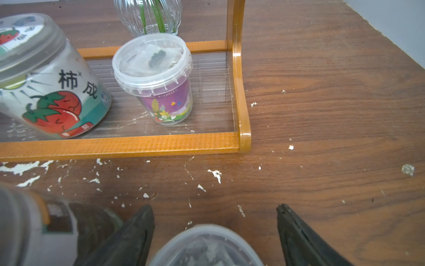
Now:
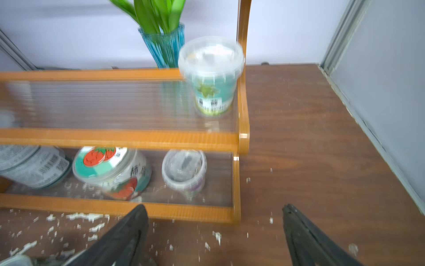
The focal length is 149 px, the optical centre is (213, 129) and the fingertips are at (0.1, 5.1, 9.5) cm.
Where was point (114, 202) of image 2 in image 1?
[49, 141]
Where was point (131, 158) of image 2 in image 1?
[55, 52]
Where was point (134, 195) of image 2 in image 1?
[80, 130]
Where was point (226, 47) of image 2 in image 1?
out of view
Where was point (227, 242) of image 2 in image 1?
[231, 180]
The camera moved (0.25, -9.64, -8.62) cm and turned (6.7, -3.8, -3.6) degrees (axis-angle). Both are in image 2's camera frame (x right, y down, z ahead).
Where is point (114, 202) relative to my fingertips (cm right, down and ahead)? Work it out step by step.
Same point in image 1: (49, 141)
Lens distortion: small, but non-square pixels can throw off triangulation
Depth by eye ~ 25.9 cm
Right of the camera ~ -17.2 cm
Down from the camera ~ 11.7 cm
Offset = (right, down, depth) - fingertips = (-17.2, 11.7, 25.9) - (0.1, 5.1, 9.5) = (-17.3, 6.6, 16.4) cm
Between the fingers? no
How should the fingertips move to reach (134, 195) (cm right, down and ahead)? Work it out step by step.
Same point in image 1: (80, 130)
Lens distortion: small, but non-square pixels can throw off triangulation
Depth by eye ~ 26.4 cm
Right of the camera ~ -14.1 cm
Down from the camera ~ 10.8 cm
Offset = (right, down, depth) - fingertips = (-14.1, 10.8, 26.4) - (0.1, 5.1, 9.5) = (-14.2, 5.7, 16.9) cm
Between the fingers? no
